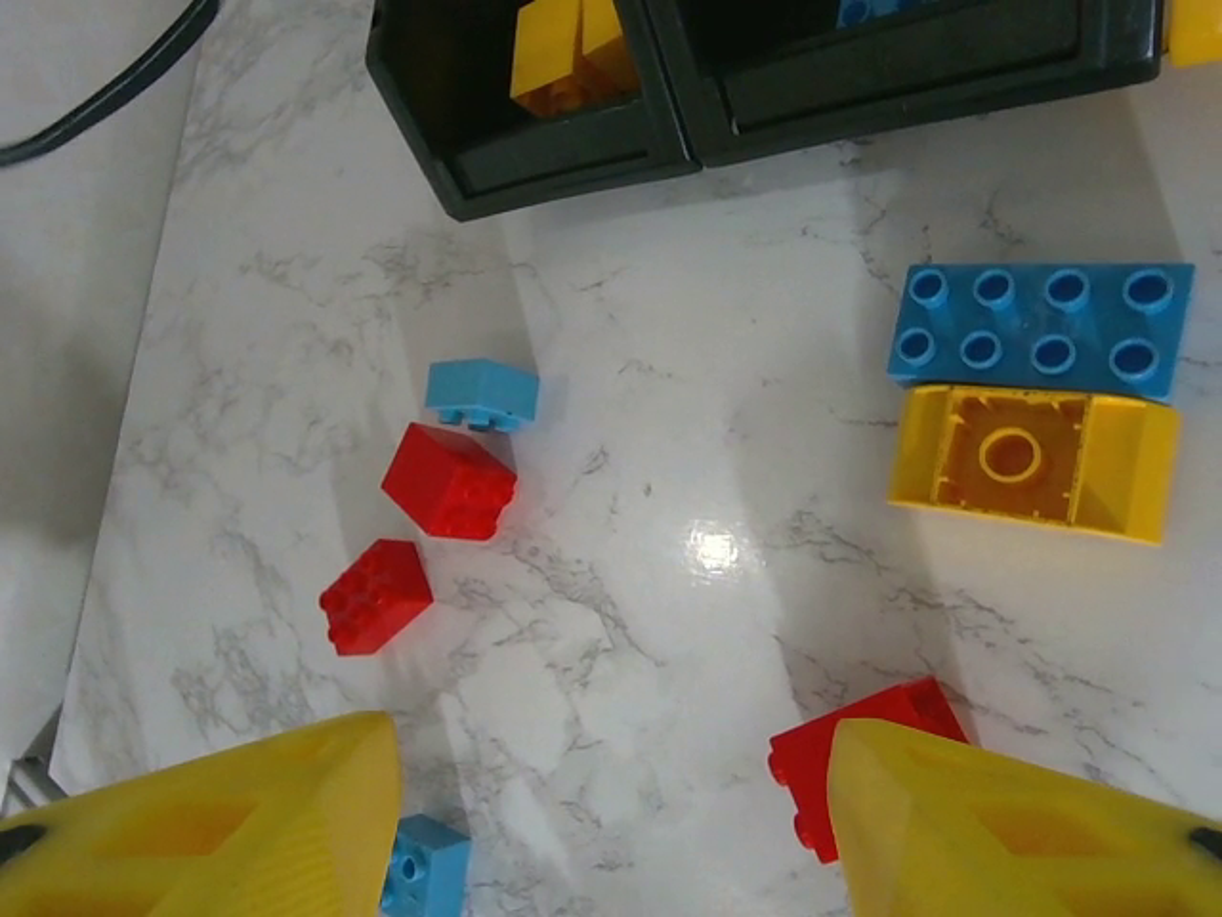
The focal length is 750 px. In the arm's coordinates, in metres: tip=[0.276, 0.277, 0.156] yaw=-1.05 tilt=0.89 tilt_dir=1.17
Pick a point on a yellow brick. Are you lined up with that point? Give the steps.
Yellow brick: pixel (1032, 459)
Where the gripper would land if lowered straight down: (900, 702)
Gap right in the picture ≈ 0.034 m
Gap up in the picture ≈ 0.057 m
Picture right, in the arm's axes = (cos(yaw), sin(yaw)) = (cos(-1.05), sin(-1.05)) = (0.498, -0.867)
Picture up, in the arm's axes = (-sin(yaw), cos(yaw)) = (0.867, 0.498)
Move = gap right × picture right + gap up × picture up = 0.034 × (0.498, -0.867) + 0.057 × (0.867, 0.498) = (0.066, -0.001) m
Goal = tip + move = (0.276, 0.277) + (0.066, -0.001) = (0.342, 0.276) m
Length of the move = √(0.066² + (-0.001)²) = 0.066 m
Lined up (within 0.02 m)? 0.066 ≥ 0.02, so no
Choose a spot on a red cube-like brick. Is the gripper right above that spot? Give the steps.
Red cube-like brick: pixel (449, 478)
Where the gripper would land if lowered straight down: (900, 702)
Gap right in the picture ≈ -0.158 m
Gap up in the picture ≈ 0.076 m
Picture right, in the arm's axes = (cos(yaw), sin(yaw)) = (cos(-1.05), sin(-1.05)) = (0.498, -0.867)
Picture up, in the arm's axes = (-sin(yaw), cos(yaw)) = (0.867, 0.498)
Move = gap right × picture right + gap up × picture up = -0.158 × (0.498, -0.867) + 0.076 × (0.867, 0.498) = (-0.013, 0.175) m
Goal = tip + move = (0.276, 0.277) + (-0.013, 0.175) = (0.263, 0.452) m
Length of the move = √((-0.013)² + 0.175²) = 0.175 m
Lined up (within 0.02 m)? 0.175 ≥ 0.02, so no
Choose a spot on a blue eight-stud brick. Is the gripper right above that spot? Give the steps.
Blue eight-stud brick: pixel (1041, 329)
Where the gripper would land if lowered straight down: (900, 702)
Gap right in the picture ≈ 0.040 m
Gap up in the picture ≈ 0.088 m
Picture right, in the arm's axes = (cos(yaw), sin(yaw)) = (cos(-1.05), sin(-1.05)) = (0.498, -0.867)
Picture up, in the arm's axes = (-sin(yaw), cos(yaw)) = (0.867, 0.498)
Move = gap right × picture right + gap up × picture up = 0.040 × (0.498, -0.867) + 0.088 × (0.867, 0.498) = (0.096, 0.009) m
Goal = tip + move = (0.276, 0.277) + (0.096, 0.009) = (0.372, 0.286) m
Length of the move = √(0.096² + 0.009²) = 0.096 m
Lined up (within 0.02 m)? 0.096 ≥ 0.02, so no
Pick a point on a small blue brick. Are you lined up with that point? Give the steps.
Small blue brick: pixel (482, 394)
Where the gripper would land if lowered straight down: (900, 702)
Gap right in the picture ≈ -0.144 m
Gap up in the picture ≈ 0.105 m
Picture right, in the arm's axes = (cos(yaw), sin(yaw)) = (cos(-1.05), sin(-1.05)) = (0.498, -0.867)
Picture up, in the arm's axes = (-sin(yaw), cos(yaw)) = (0.867, 0.498)
Move = gap right × picture right + gap up × picture up = -0.144 × (0.498, -0.867) + 0.105 × (0.867, 0.498) = (0.019, 0.177) m
Goal = tip + move = (0.276, 0.277) + (0.019, 0.177) = (0.295, 0.454) m
Length of the move = √(0.019² + 0.177²) = 0.178 m
Lined up (within 0.02 m)? 0.178 ≥ 0.02, so no
